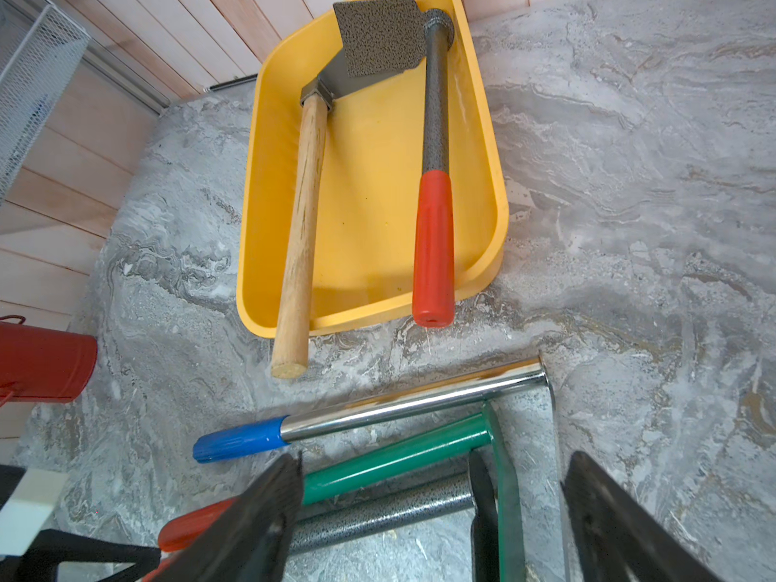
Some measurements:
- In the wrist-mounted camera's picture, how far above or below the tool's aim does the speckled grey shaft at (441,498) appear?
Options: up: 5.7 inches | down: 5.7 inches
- down: 5.7 inches
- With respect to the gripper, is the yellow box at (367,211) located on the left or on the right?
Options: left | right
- left
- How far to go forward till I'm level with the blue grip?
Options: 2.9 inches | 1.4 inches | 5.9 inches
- 5.9 inches
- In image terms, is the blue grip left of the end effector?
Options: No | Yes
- Yes
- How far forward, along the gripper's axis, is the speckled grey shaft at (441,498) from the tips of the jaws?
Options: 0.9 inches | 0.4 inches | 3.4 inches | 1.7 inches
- 3.4 inches
